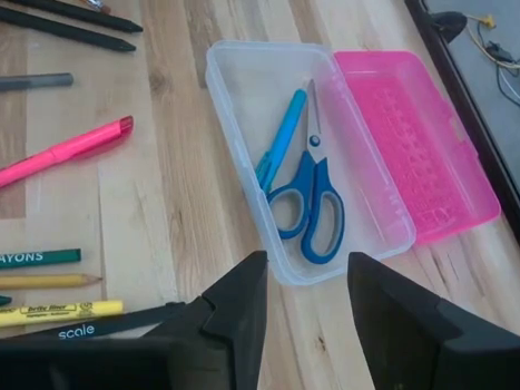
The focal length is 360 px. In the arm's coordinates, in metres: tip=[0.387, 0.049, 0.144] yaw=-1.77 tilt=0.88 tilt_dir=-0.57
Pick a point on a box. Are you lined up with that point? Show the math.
Box: pixel (251, 123)
Spot straight below the gripper: (193, 322)
Offset right in the picture ~ 0.035 m
Offset up in the picture ~ 0.175 m
Picture right, in the arm's axes = (cos(yaw), sin(yaw)) = (cos(-1.77), sin(-1.77)) = (-0.198, -0.980)
Picture up, in the arm's axes = (-sin(yaw), cos(yaw)) = (0.980, -0.198)
Move = offset right * picture right + offset up * picture up = 0.035 * (-0.198, -0.980) + 0.175 * (0.980, -0.198) = (0.165, -0.069) m
Goal = tip + move = (0.387, 0.049) + (0.165, -0.069) = (0.552, -0.020) m
Length of the move = sqrt(0.165**2 + (-0.069)**2) = 0.179 m
Lined up (within 0.02 m)? 0.179 >= 0.02, so no
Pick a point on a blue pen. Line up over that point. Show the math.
Blue pen: pixel (282, 136)
Spot straight below the gripper: (193, 322)
Offset right in the picture ~ 0.061 m
Offset up in the picture ~ 0.159 m
Picture right, in the arm's axes = (cos(yaw), sin(yaw)) = (cos(-1.77), sin(-1.77)) = (-0.198, -0.980)
Picture up, in the arm's axes = (-sin(yaw), cos(yaw)) = (0.980, -0.198)
Move = offset right * picture right + offset up * picture up = 0.061 * (-0.198, -0.980) + 0.159 * (0.980, -0.198) = (0.144, -0.091) m
Goal = tip + move = (0.387, 0.049) + (0.144, -0.091) = (0.531, -0.042) m
Length of the move = sqrt(0.144**2 + (-0.091)**2) = 0.170 m
Already lined up (within 0.02 m)? 0.170 >= 0.02, so no
